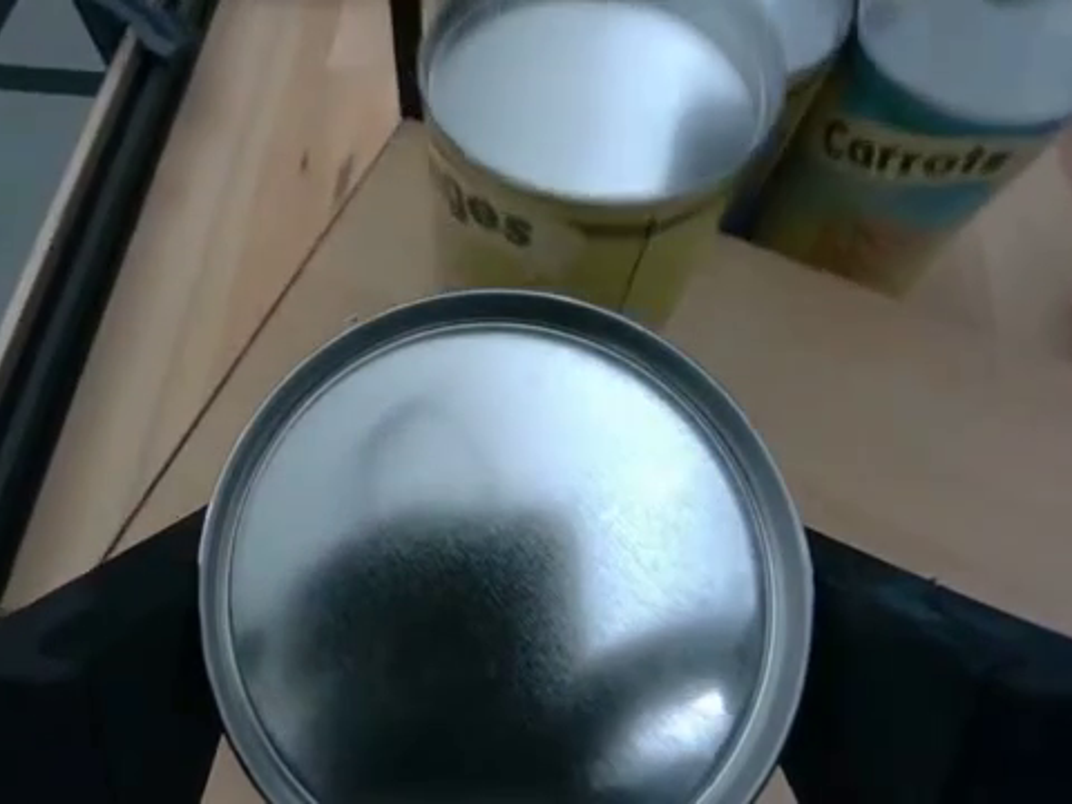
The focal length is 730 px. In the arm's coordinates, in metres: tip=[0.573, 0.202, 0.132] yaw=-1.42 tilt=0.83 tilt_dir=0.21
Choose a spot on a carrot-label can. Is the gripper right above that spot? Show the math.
Carrot-label can: at (941, 112)
Going straight down, the gripper lands at: (501, 535)
Gap right in the picture ≈ 0.116 m
Gap up in the picture ≈ 0.117 m
Picture right, in the arm's axes = (cos(yaw), sin(yaw)) = (cos(-1.42), sin(-1.42)) = (0.150, -0.989)
Picture up, in the arm's axes = (-sin(yaw), cos(yaw)) = (0.989, 0.150)
Move = gap right · picture right + gap up · picture up = 0.116 · (0.150, -0.989) + 0.117 · (0.989, 0.150) = (0.133, -0.097) m
Target = tip + move = (0.573, 0.202) + (0.133, -0.097) = (0.706, 0.105) m
Distance to move = √(0.133² + (-0.097)²) = 0.165 m
Lined up (within 0.02 m)? 0.165 ≥ 0.02, so no
